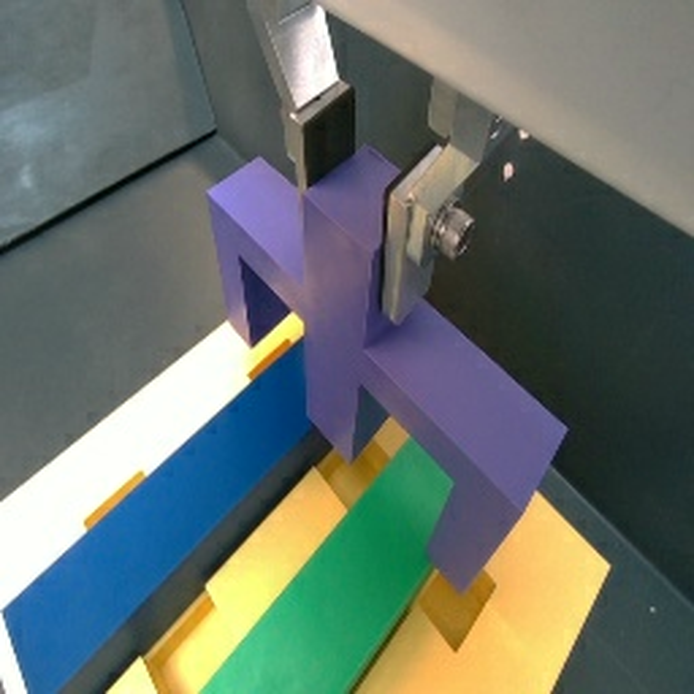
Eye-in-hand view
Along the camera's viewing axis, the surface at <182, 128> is 45.5 centimetres out.
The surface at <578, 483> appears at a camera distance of 28.1 centimetres.
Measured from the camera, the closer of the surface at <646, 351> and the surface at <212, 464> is the surface at <212, 464>.
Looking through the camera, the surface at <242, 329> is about 23.5 centimetres away.
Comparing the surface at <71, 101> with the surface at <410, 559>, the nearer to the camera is the surface at <410, 559>.
